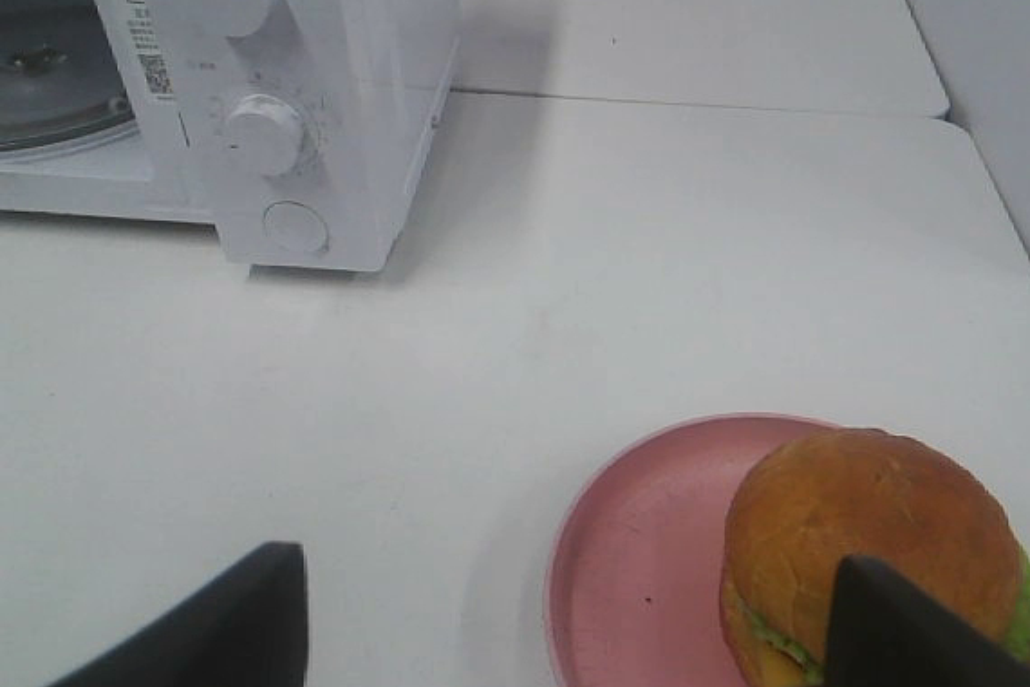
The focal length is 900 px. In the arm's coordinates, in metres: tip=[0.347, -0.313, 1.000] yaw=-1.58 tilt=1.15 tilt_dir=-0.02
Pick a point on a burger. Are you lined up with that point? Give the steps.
Burger: pixel (868, 519)
Where the gripper would land, going straight down: below the image
Error right in the image: about 0.106 m
Error up in the image: about 0.118 m
Image right, in the arm's axes = (cos(yaw), sin(yaw)) = (cos(-1.58), sin(-1.58)) = (-0.009, -1.000)
Image up, in the arm's axes = (-sin(yaw), cos(yaw)) = (1.000, -0.009)
Move = error right * image right + error up * image up = 0.106 * (-0.009, -1.000) + 0.118 * (1.000, -0.009) = (0.117, -0.107) m
New position = tip + move = (0.347, -0.313) + (0.117, -0.107) = (0.464, -0.420) m
Length of the move = sqrt(0.117^2 + (-0.107)^2) = 0.159 m
Lined up (within 0.02 m)? 0.159 >= 0.02, so no
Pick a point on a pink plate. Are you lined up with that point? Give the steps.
Pink plate: pixel (626, 646)
Where the gripper would land, going straight down: below the image
Error right in the image: about 0.033 m
Error up in the image: about 0.123 m
Image right, in the arm's axes = (cos(yaw), sin(yaw)) = (cos(-1.58), sin(-1.58)) = (-0.009, -1.000)
Image up, in the arm's axes = (-sin(yaw), cos(yaw)) = (1.000, -0.009)
Move = error right * image right + error up * image up = 0.033 * (-0.009, -1.000) + 0.123 * (1.000, -0.009) = (0.123, -0.034) m
New position = tip + move = (0.347, -0.313) + (0.123, -0.034) = (0.470, -0.347) m
Length of the move = sqrt(0.123^2 + (-0.034)^2) = 0.128 m
Lined up (within 0.02 m)? 0.128 >= 0.02, so no
